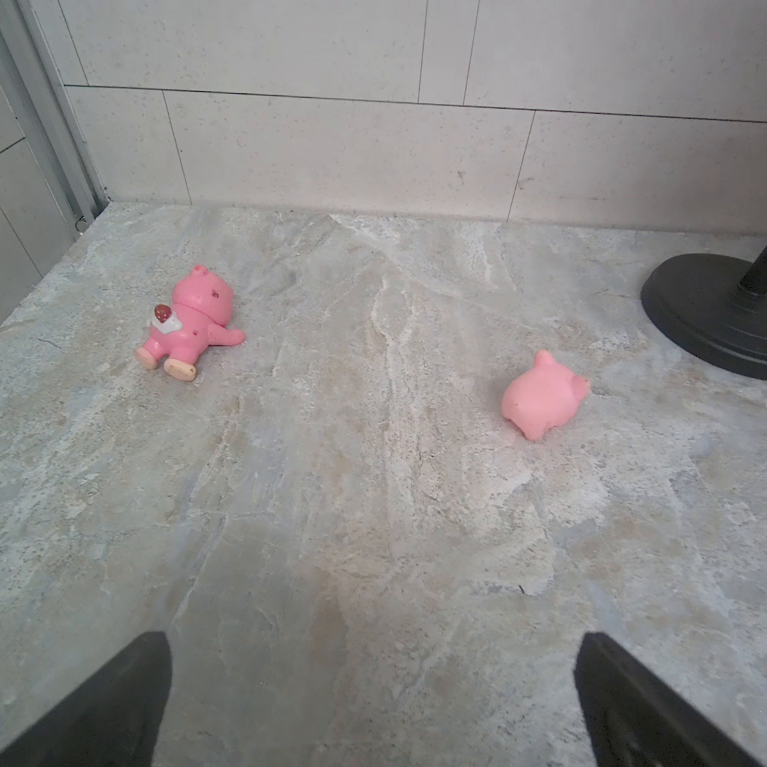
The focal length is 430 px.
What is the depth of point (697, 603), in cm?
17.5
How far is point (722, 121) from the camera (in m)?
0.36
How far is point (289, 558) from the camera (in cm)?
18.3
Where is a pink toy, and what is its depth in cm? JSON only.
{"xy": [190, 323], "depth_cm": 24.0}
